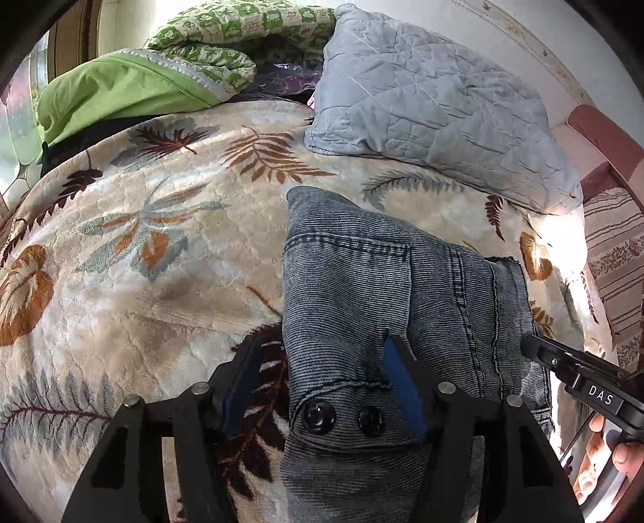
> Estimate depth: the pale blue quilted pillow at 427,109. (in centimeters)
Approximately 29.0 cm
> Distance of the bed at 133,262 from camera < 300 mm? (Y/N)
Y
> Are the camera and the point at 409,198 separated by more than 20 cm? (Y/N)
Y
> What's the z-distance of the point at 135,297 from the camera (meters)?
Approximately 0.134 m
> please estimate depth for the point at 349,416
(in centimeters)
Approximately 9.6 cm
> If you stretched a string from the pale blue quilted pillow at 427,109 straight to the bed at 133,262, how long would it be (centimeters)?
Approximately 42.5 cm
